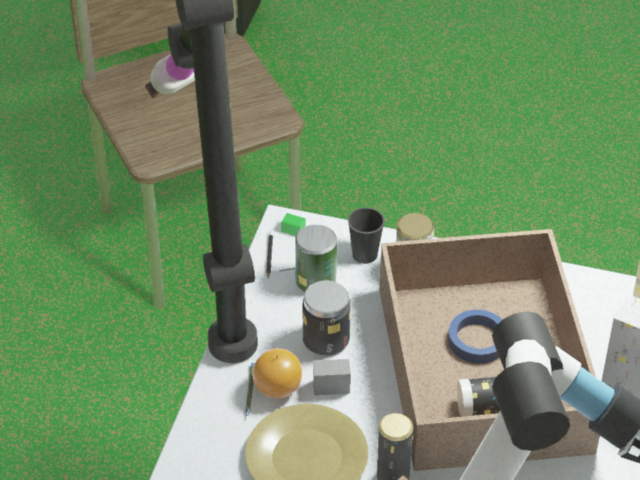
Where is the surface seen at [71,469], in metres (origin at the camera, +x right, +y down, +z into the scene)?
(-0.573, 0.529, 3.770)

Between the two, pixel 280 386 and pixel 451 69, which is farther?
pixel 451 69

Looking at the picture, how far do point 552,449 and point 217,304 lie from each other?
0.599 metres

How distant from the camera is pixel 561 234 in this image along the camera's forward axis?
4.310m

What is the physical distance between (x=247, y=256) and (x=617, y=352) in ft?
2.035

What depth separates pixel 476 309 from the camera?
2844 mm

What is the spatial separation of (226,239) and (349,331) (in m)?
0.316

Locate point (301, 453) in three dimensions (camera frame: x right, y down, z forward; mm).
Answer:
(-30, 346, 2652)

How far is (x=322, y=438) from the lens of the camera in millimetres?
2674

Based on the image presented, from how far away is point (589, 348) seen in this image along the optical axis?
9.241 ft

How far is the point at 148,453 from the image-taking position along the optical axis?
149.72 inches

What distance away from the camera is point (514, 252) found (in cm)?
287.1

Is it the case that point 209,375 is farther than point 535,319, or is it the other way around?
point 209,375

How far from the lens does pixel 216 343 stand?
277.7cm

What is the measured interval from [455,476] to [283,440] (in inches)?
11.24

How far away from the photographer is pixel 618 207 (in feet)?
14.377

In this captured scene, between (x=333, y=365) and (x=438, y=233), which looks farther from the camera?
(x=438, y=233)

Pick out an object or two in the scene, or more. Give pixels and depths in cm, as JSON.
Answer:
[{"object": "jar", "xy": [326, 318], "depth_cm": 273.7}, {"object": "plate", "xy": [307, 445], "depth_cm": 266.4}]
